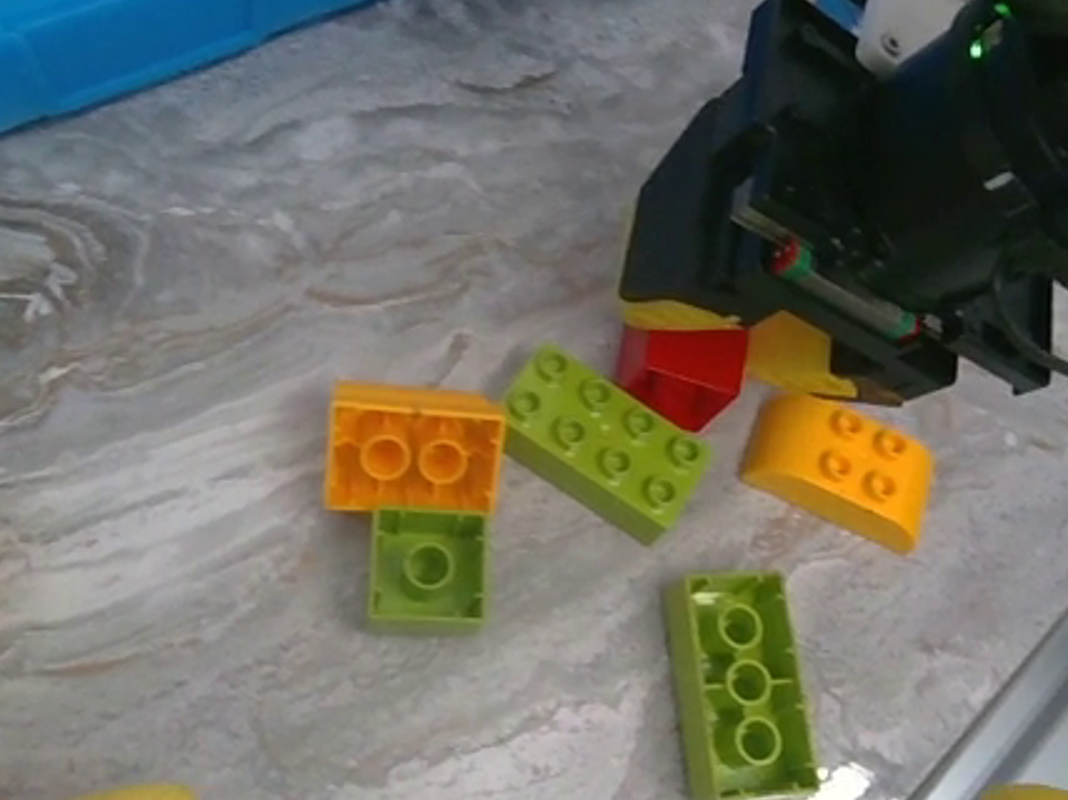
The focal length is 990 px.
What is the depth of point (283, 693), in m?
0.27
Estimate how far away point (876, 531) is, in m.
0.32
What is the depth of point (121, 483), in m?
0.28
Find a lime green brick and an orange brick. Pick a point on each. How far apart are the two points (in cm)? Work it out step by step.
Lime green brick: pixel (579, 431), depth ~ 29.5 cm
Orange brick: pixel (819, 456), depth ~ 31.5 cm
Gap in the image plane ~ 7.7 cm
Depth gap = 31.5 - 29.5 = 2.0 cm
Total distance = sqrt(gap in the image plane**2 + depth gap**2) = sqrt(7.7**2 + 2.0**2) = 8.0 cm
